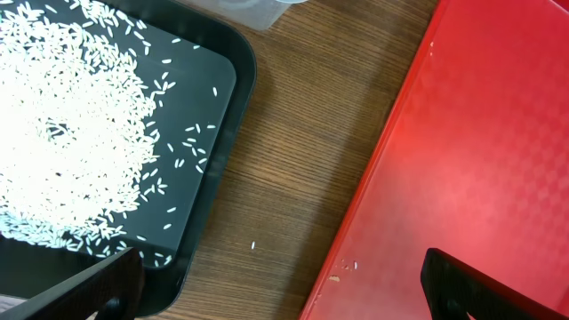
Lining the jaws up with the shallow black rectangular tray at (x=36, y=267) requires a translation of 16.1 cm to the left and 7.2 cm down.
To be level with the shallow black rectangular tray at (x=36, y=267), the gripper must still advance 6.6 cm.
